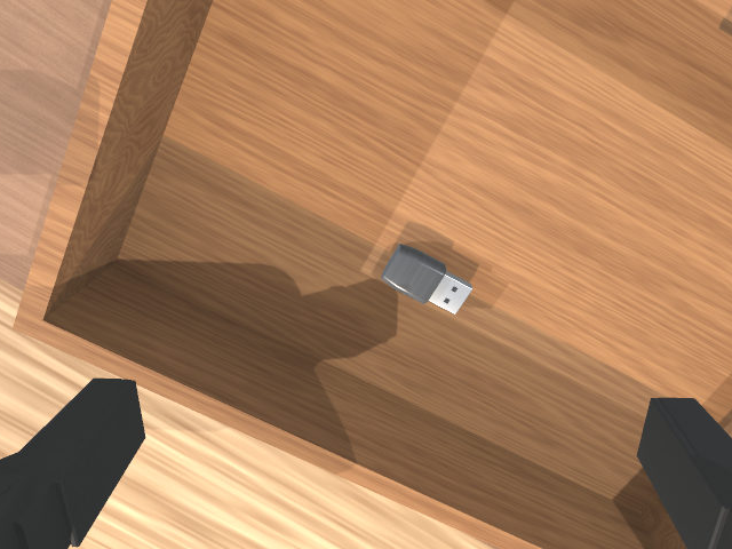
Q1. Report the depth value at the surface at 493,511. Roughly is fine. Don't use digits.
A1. Twenty centimetres

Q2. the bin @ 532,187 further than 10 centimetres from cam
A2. Yes

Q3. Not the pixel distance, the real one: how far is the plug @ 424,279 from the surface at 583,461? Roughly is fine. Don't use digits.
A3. Eleven centimetres

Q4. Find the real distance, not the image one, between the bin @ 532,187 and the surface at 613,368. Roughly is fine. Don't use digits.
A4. Eight centimetres

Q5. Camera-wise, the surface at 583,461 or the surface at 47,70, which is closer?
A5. The surface at 47,70

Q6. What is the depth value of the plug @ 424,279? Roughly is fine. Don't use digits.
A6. Twenty centimetres

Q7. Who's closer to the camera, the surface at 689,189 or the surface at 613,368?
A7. The surface at 689,189

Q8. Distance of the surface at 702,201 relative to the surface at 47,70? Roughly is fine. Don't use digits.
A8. Twenty-three centimetres

